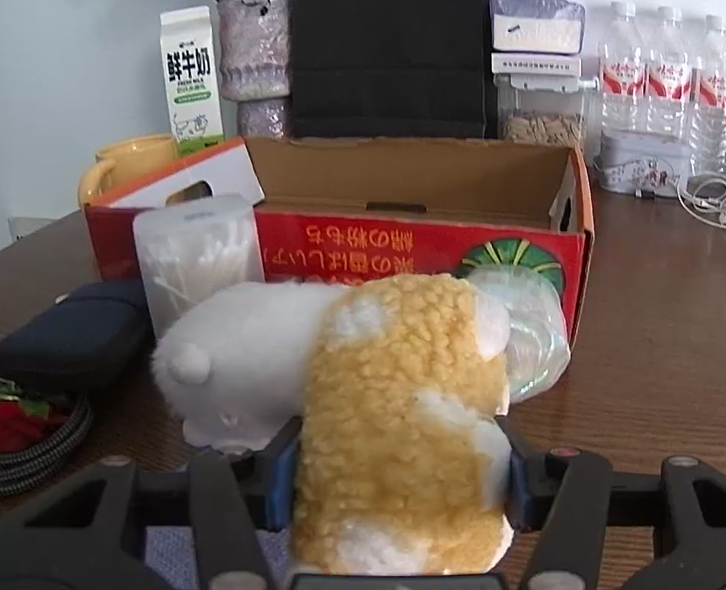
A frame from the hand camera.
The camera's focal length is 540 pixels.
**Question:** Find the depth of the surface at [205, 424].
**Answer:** The surface at [205, 424] sits about 16.1 centimeters away.

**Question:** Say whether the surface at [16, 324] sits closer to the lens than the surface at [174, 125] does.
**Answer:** yes

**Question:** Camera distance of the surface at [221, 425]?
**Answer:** Close to 15.8 centimeters.

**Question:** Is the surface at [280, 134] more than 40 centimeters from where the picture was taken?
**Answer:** yes

